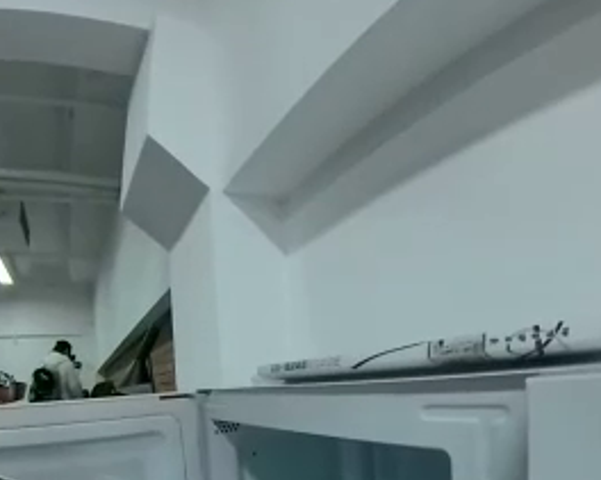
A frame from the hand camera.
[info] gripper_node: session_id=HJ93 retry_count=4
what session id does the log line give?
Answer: HJ93
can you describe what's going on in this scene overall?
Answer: it's a low, tilted view of a room with white walls and a recessed ledge or arch, with a white appliance along the bottom. a long pale item with dark markings is lying on top of the appliance. off to the left, someone in a light top is standing in the background near a ceiling light.
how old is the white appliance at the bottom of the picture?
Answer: can't tell from the photo
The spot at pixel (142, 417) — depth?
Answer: 29.6 cm
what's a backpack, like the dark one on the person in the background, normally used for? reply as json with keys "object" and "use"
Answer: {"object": "backpack", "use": "carrying belongings on your back"}
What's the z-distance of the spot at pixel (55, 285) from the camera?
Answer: 467.4 cm
